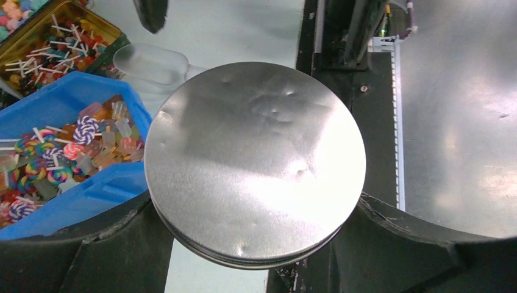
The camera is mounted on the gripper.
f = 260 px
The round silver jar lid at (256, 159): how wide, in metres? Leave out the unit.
0.078
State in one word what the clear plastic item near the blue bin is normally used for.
Scooping
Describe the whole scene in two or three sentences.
A round, slightly dented silver metal object is held between two dark gripper fingers in the foreground. On the left, a blue bin and another container hold colourful candies and lollipops, with a clear plastic scoop nearby. Smooth, light grey surfaces fill much of the background, with a dark strip of metal parts running between them.
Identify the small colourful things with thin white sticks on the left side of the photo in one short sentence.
They are lollipops.
